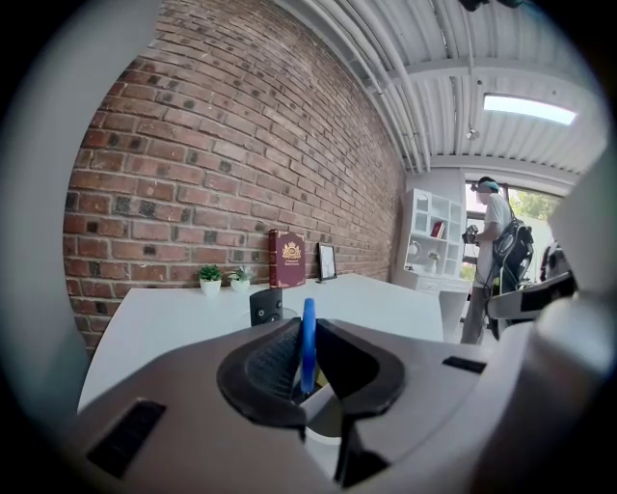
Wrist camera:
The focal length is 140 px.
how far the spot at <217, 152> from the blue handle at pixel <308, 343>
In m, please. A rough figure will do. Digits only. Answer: 0.57
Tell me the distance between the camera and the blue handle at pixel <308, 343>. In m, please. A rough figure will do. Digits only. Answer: 0.09
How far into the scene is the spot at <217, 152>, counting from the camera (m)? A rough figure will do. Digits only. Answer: 0.39
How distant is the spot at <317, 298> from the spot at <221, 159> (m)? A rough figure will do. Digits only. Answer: 0.59
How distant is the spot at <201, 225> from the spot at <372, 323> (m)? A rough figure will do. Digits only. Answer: 0.60
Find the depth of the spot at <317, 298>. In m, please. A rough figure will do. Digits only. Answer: 0.52
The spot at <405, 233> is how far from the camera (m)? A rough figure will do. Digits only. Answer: 2.01
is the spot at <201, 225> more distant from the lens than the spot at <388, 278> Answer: No.
